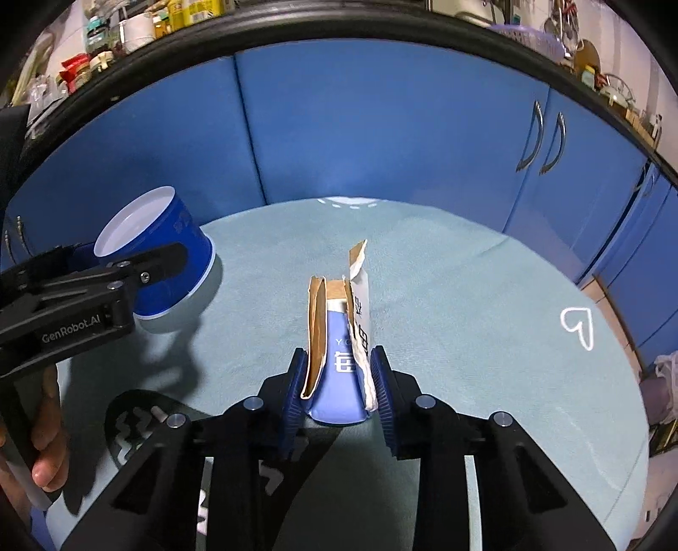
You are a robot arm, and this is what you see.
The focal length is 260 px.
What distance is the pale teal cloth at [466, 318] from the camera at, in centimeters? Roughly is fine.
15 centimeters

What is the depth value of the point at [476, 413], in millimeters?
116 millimeters

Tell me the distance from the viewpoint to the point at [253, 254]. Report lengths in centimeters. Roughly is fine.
20 centimeters

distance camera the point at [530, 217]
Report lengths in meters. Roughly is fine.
0.37 meters

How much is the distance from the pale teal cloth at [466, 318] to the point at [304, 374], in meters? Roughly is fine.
0.11 meters

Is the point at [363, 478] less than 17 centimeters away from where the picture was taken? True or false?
True

